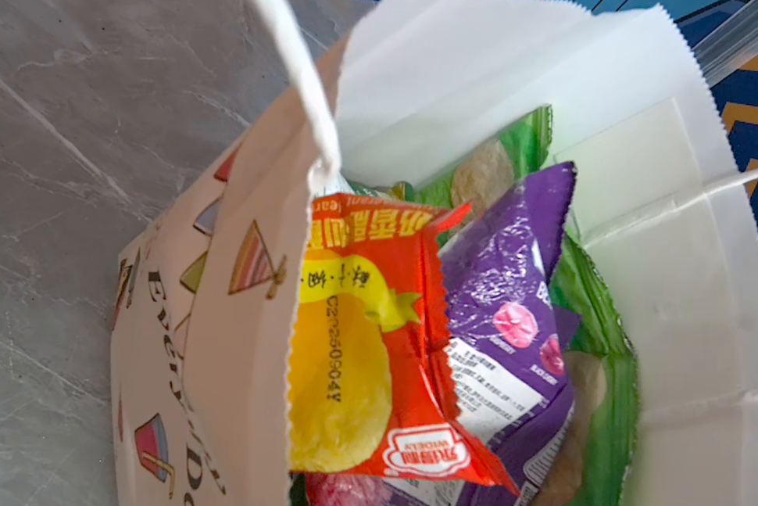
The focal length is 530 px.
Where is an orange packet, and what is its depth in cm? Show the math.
Pixel: (373, 400)
Endpoints: (397, 477), (421, 206)
Size in the image = √((421 − 397)² + (477 − 206)²) = 272 px
True size ≈ 6.8 cm
Distance = focal length × true size / size in the image = 530 × 6.8 / 272 = 13.2 cm
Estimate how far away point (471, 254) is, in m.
0.163
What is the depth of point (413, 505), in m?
0.174
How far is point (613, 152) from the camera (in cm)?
21.2
